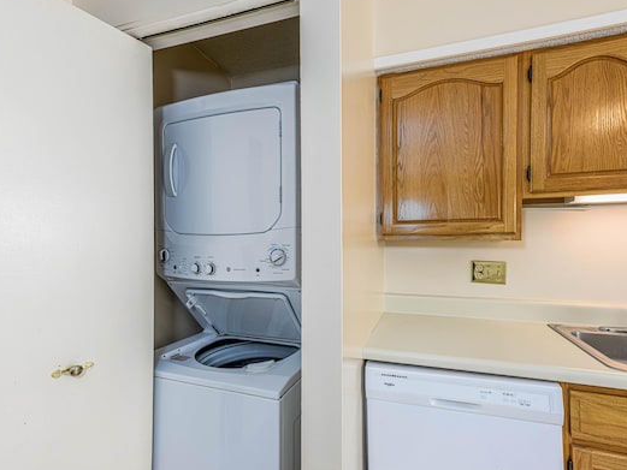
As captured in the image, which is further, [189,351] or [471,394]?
[189,351]

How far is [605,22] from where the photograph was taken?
1.23 metres

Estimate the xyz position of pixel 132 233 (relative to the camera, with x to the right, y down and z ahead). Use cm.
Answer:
(-68, 0, 135)

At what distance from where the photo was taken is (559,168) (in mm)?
1329

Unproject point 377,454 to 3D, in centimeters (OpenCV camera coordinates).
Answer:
(25, 84, 127)

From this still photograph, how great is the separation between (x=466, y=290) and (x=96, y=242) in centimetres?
166

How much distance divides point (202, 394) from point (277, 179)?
0.91m

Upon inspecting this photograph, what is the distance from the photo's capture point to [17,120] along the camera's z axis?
100 centimetres

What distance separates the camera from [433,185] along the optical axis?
61.1 inches

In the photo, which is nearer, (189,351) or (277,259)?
(277,259)

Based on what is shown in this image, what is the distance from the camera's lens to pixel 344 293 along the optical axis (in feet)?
3.63

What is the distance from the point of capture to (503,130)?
1423 millimetres

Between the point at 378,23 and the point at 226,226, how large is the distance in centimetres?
138

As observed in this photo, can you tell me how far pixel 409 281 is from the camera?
6.16 feet

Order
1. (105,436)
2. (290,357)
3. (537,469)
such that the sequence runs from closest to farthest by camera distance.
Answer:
(537,469) → (105,436) → (290,357)

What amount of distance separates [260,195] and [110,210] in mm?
524

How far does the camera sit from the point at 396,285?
1907mm

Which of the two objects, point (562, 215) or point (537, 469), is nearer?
point (537, 469)

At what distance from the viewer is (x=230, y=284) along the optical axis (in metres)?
1.53

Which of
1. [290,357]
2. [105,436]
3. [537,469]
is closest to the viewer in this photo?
[537,469]

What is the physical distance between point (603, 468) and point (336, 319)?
0.97 metres

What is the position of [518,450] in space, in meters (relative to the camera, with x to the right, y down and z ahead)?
(0.69, 0.72, 1.08)

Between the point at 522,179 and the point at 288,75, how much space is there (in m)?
1.58
